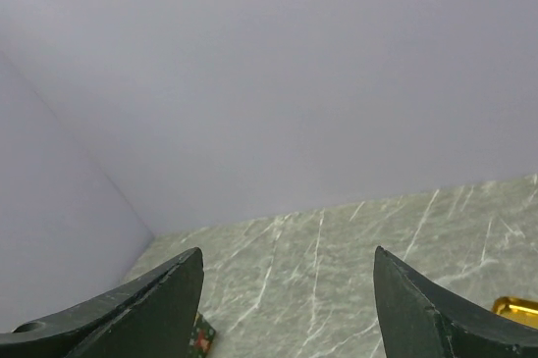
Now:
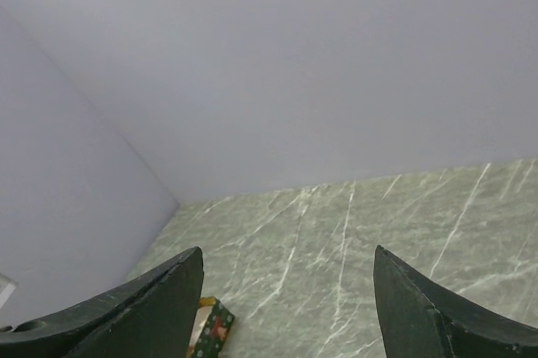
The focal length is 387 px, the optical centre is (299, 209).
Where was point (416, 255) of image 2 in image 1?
hidden
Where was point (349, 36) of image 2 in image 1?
[319, 82]
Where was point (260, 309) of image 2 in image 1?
[240, 322]
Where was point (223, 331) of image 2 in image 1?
[205, 343]
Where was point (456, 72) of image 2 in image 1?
[407, 112]
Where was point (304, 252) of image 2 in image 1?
[280, 270]
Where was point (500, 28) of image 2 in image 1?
[439, 79]
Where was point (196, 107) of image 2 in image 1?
[179, 142]
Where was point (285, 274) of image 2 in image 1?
[262, 290]
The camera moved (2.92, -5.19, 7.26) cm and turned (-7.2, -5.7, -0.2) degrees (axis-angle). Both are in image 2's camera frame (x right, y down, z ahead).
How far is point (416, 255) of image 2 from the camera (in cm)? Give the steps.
Match in image 1: hidden, so can't triangulate
Estimated depth ≈ 55.7 cm
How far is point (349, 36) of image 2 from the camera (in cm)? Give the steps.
Match in image 1: (319, 82)
Lens distortion: small
Corrected for the turn = (319, 82) rotated by (7.2, 5.7, 0.2) degrees = (361, 24)
Shift in x = 361 − 349 = 12 px
Pixels from centre = 361 − 299 = 62 px
Depth = (focal length × move right − pixels from centre × move ahead) / shift = (387 × 2.92 − 62 × 7.26) / 12 = (1130.04 − 450.12) / 12 = 679.92 / 12 = 56.7 cm
